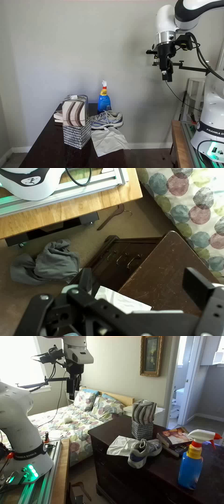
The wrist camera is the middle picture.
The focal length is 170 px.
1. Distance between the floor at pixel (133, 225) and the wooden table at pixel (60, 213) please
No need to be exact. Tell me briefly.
I get 94 cm.
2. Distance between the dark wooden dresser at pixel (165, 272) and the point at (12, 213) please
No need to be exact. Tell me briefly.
I get 52 cm.
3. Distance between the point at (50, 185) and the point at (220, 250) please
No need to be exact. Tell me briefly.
I get 108 cm.
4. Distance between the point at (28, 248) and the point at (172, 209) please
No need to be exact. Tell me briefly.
I get 101 cm.
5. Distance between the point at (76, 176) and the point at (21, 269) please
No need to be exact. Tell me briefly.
I get 89 cm.
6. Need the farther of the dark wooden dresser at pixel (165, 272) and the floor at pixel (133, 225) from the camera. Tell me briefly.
Probably the floor.
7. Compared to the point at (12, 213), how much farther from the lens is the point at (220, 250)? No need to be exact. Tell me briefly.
The point at (220, 250) is farther by 63 cm.
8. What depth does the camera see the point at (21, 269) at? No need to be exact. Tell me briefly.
I'd say 114 cm.
